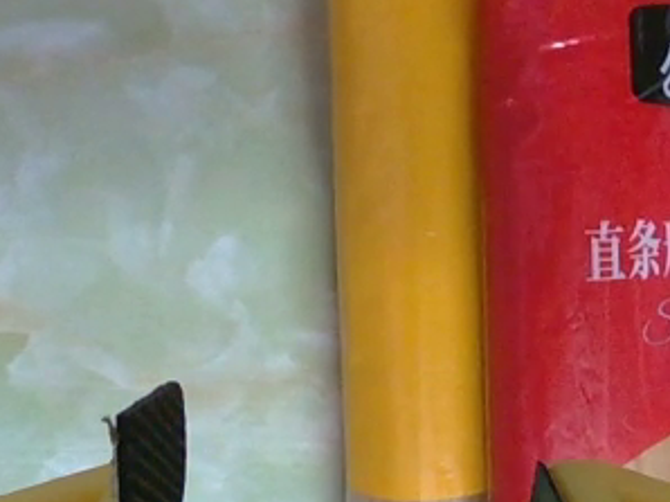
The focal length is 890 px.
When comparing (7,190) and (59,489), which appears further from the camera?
(7,190)

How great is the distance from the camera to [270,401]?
20.3cm

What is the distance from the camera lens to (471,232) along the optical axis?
18.4 centimetres

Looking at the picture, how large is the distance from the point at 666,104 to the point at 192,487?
0.129 m

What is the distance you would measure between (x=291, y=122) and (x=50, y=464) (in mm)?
89

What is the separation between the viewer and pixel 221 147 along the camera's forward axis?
0.196 metres

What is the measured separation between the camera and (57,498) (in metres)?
0.082

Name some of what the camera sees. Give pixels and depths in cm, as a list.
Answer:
- yellow pack (408, 196): 18.4 cm
- red pack (621, 264): 17.3 cm

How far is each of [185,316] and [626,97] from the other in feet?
0.338

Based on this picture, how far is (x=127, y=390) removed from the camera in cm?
19.2

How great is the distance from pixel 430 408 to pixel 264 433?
40 mm

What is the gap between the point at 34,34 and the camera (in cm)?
18.0

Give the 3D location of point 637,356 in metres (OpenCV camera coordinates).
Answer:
(0.060, 0.021, 0.176)

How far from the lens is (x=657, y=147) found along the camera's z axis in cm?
17.4

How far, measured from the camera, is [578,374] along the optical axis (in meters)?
0.174

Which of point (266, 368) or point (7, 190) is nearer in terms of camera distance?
point (7, 190)

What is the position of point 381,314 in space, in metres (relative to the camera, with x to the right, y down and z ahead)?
(0.010, 0.013, 0.187)

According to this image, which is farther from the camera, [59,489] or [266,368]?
[266,368]
